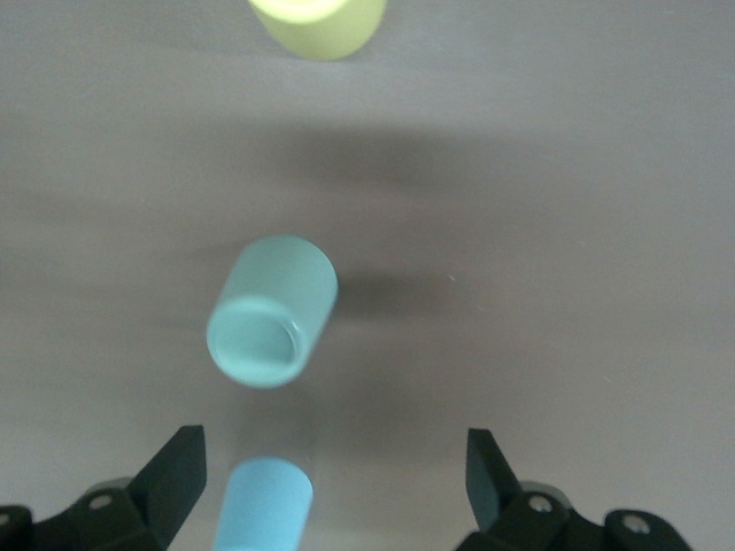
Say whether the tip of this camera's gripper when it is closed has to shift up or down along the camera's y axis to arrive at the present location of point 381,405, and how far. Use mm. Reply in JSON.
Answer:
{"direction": "down", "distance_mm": 43}

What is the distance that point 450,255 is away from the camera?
307 mm

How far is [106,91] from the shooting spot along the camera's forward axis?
267mm

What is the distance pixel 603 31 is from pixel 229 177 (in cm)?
24.1

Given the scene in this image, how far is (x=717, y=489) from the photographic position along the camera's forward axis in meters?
0.39

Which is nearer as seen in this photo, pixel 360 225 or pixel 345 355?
pixel 360 225

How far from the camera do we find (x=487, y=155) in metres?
0.28

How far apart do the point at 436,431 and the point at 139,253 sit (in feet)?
0.87

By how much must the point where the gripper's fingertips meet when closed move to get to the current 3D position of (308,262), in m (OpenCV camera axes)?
(-0.029, -0.069, 0.124)

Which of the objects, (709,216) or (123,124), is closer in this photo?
(123,124)

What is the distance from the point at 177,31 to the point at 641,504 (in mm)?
517

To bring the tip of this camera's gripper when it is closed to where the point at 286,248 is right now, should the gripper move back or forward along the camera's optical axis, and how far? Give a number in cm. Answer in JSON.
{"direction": "forward", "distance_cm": 12.9}

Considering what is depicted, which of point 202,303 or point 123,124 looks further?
point 202,303

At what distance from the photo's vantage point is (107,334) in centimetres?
33.2

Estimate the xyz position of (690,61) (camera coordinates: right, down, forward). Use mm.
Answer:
(188, -127, 259)

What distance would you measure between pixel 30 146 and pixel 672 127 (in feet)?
1.32

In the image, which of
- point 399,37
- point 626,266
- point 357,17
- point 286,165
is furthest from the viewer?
point 626,266

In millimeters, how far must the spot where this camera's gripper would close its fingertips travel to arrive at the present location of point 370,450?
228

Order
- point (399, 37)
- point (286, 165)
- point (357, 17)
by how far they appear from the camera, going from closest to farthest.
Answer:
1. point (357, 17)
2. point (399, 37)
3. point (286, 165)

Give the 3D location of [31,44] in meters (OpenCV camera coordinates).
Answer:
(-0.197, -0.136, 0.257)

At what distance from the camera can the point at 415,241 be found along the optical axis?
0.30 m

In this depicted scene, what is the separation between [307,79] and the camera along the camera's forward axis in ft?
0.87

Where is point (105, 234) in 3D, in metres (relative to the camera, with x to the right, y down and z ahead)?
(-0.182, -0.029, 0.302)

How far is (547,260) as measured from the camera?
30.8 cm

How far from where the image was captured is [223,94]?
26.8 centimetres

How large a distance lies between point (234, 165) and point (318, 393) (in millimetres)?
183

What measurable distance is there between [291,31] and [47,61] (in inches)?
6.54
